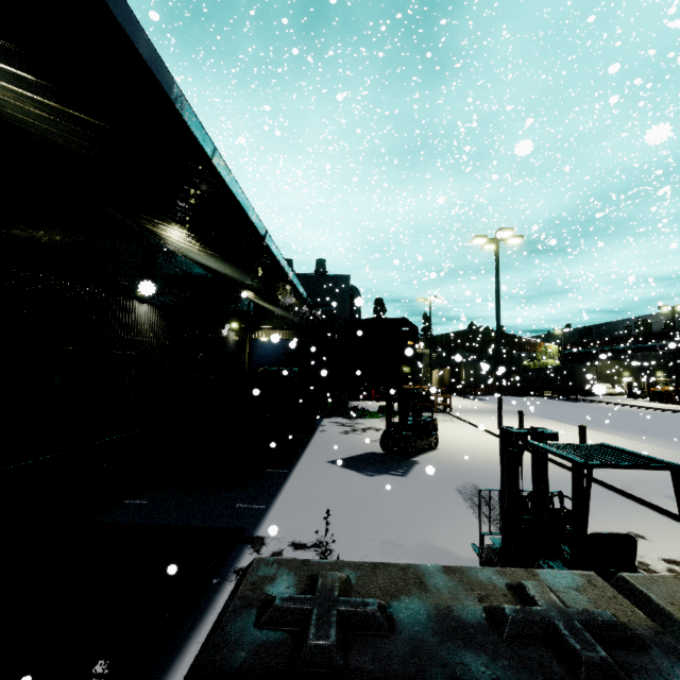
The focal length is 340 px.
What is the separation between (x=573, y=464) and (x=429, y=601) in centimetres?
216

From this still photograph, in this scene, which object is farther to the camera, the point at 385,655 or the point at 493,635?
the point at 493,635

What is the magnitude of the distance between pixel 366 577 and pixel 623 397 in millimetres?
58272

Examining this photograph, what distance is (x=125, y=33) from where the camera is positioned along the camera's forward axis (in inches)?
100

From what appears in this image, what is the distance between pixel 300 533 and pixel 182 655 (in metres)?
2.78

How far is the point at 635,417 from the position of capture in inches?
1006

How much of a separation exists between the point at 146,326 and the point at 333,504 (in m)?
9.93

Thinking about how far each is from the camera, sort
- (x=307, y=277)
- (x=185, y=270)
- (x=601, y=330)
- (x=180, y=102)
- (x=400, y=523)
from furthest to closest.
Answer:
(x=601, y=330)
(x=307, y=277)
(x=185, y=270)
(x=400, y=523)
(x=180, y=102)

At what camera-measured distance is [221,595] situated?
4.37 metres

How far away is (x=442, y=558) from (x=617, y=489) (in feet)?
20.3

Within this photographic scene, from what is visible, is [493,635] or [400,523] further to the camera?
[400,523]

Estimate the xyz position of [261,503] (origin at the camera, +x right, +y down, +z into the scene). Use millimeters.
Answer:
(-1701, 3553, 7406)

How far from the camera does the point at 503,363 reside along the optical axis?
5294 centimetres

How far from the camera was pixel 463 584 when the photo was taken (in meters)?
1.72

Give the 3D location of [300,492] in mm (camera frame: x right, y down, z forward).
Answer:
(-947, 3623, 8078)

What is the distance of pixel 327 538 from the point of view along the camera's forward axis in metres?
5.92

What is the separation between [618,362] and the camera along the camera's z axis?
164ft

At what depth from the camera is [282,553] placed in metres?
5.41

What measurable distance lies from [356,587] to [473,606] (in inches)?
21.4

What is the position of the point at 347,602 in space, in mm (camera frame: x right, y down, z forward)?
(35, 1150, 1486)

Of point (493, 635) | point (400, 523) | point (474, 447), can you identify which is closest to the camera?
point (493, 635)

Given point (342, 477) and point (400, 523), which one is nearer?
point (400, 523)

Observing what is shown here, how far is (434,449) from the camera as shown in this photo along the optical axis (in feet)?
42.1
